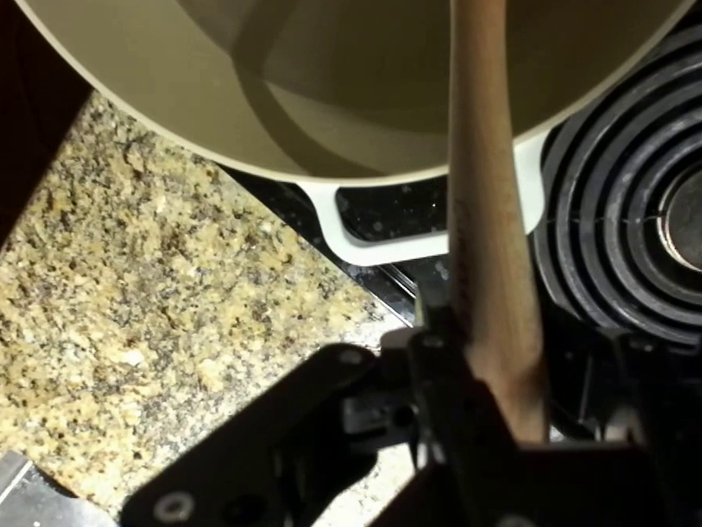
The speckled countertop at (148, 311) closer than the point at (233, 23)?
No

